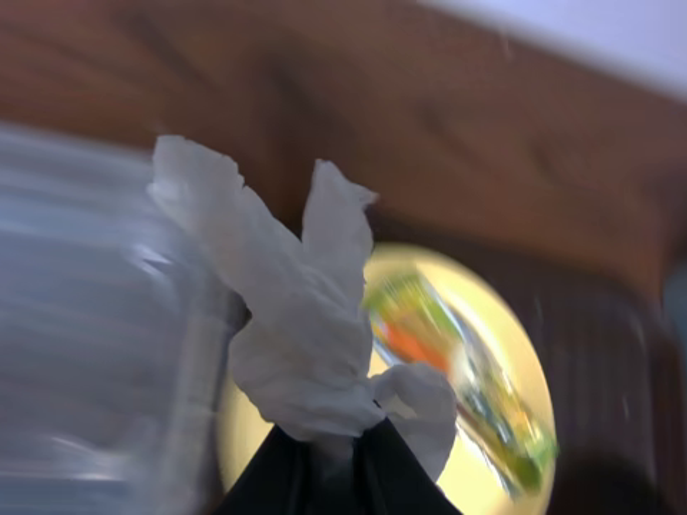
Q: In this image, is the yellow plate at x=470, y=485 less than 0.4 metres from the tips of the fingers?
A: Yep
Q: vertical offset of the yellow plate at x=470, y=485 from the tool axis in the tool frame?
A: Down: 0.159 metres
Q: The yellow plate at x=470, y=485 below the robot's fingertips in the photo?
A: Yep
